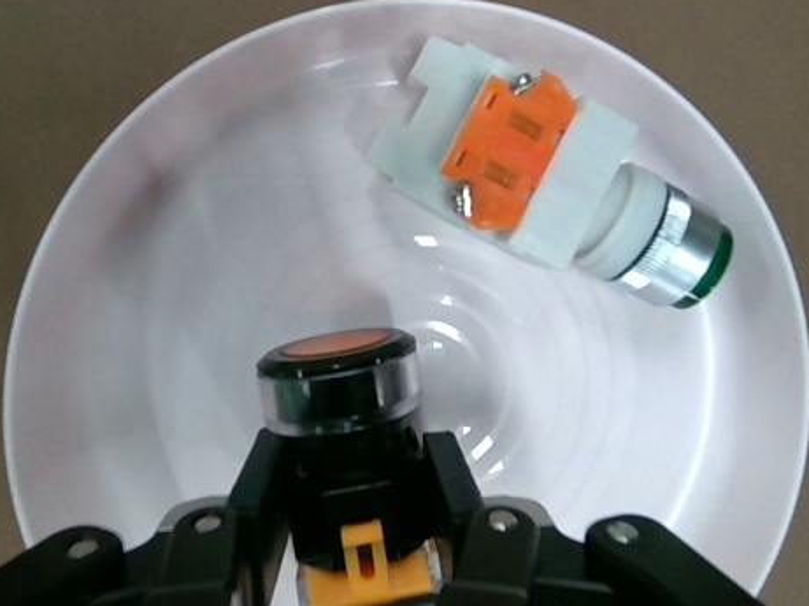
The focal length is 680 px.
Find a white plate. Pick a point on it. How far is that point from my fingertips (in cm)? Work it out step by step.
Where the fingertips would meet: at (360, 466), depth ≈ 16.4 cm
White plate: at (230, 229), depth ≈ 16.3 cm
Ahead = object depth - fingertip depth = 16.3 - 16.4 = -0.1 cm
Right of the fingertips ≈ -3.1 cm
Down from the fingertips ≈ -5.7 cm
Straight-line distance = sqrt(ahead^2 + right^2 + down^2) = sqrt((-0.1)^2 + (-3.1)^2 + (-5.7)^2) = 6.5 cm
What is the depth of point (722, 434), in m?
0.17
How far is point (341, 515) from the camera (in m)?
0.13
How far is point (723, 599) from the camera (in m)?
0.09
